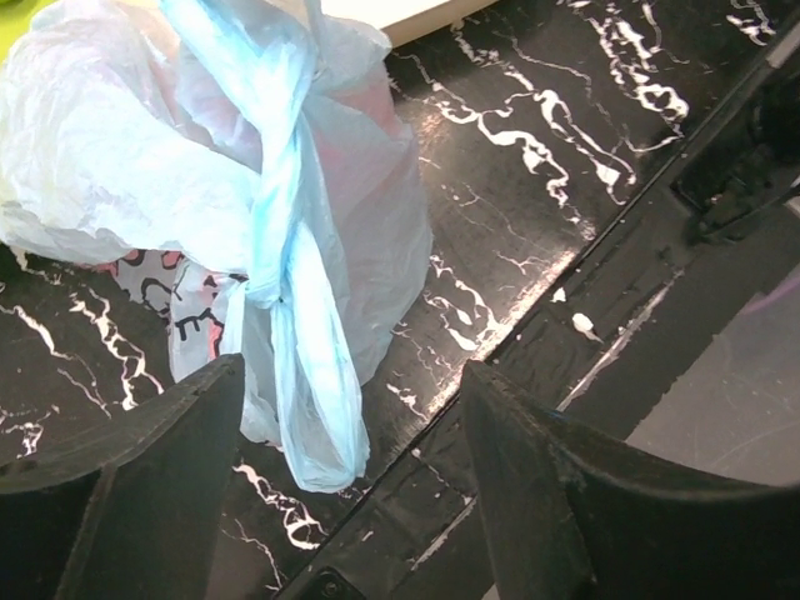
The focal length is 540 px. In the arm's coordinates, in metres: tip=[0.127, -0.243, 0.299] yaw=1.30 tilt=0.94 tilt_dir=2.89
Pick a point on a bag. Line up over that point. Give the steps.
Bag: pixel (203, 175)
Where the gripper would land: (351, 365)
Gap right in the image ≈ -0.056 m
Gap up in the image ≈ 0.068 m
Image right, in the arm's axes = (cos(yaw), sin(yaw)) = (cos(1.30), sin(1.30)) = (0.267, 0.964)
Image up, in the arm's axes = (-sin(yaw), cos(yaw)) = (-0.964, 0.267)
Move = gap right × image right + gap up × image up = -0.056 × (0.267, 0.964) + 0.068 × (-0.964, 0.267) = (-0.081, -0.036) m
New position = tip + move = (0.127, -0.243) + (-0.081, -0.036) = (0.046, -0.279) m
Distance to move = √((-0.081)² + (-0.036)²) = 0.089 m
Lined up before the move (within 0.02 m)? 0.089 ≥ 0.02, so no
